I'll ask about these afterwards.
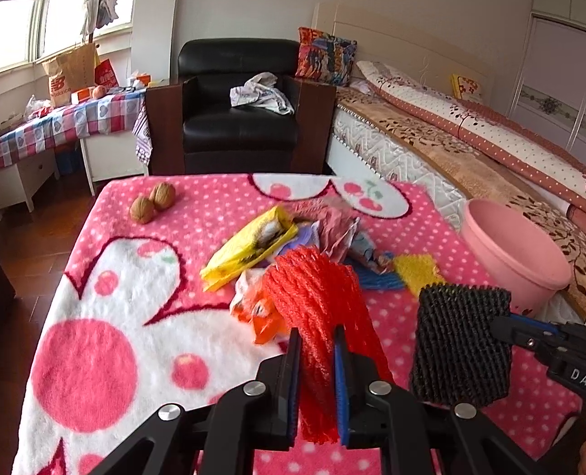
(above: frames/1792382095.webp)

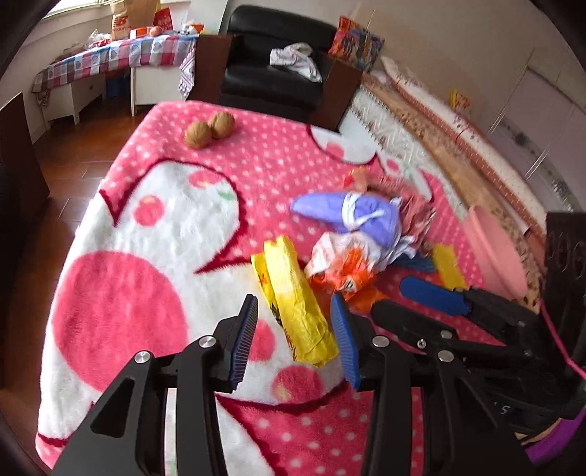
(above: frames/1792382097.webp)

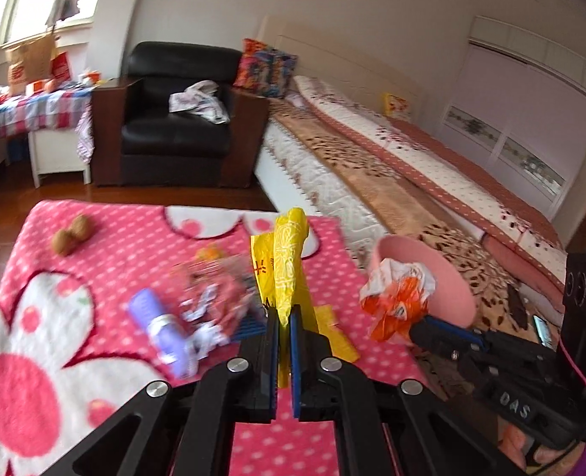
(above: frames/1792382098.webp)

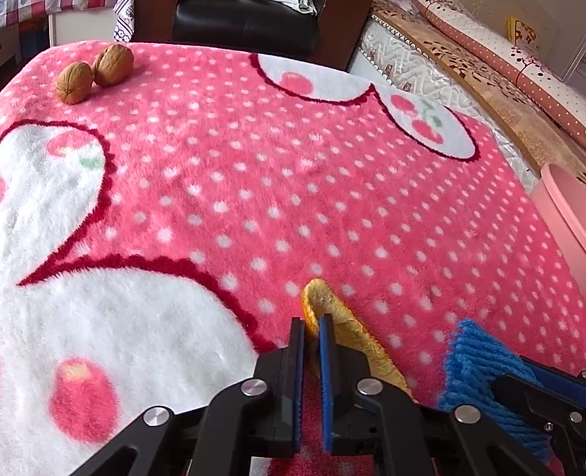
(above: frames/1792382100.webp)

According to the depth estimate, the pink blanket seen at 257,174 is 18.1 centimetres from the camera.
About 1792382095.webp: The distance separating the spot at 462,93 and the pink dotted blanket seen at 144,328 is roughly 253.2 centimetres.
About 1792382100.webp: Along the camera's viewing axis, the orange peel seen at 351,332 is 12.5 centimetres out.
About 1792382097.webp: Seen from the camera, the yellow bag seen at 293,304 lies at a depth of 13.6 centimetres.
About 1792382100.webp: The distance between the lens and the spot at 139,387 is 9.6 centimetres.
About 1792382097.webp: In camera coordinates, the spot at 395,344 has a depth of 7.6 centimetres.
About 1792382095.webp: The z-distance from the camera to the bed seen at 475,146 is 80.3 centimetres.
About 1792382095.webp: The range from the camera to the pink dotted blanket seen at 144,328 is 20.5 centimetres.
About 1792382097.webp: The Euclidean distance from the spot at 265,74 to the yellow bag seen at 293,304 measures 125.6 centimetres.
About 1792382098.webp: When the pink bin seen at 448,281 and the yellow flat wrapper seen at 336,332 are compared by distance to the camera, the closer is the yellow flat wrapper.
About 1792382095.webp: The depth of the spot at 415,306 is 25.5 centimetres.
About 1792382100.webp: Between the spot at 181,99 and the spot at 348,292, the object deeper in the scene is the spot at 181,99.
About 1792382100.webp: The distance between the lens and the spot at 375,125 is 25.8 centimetres.
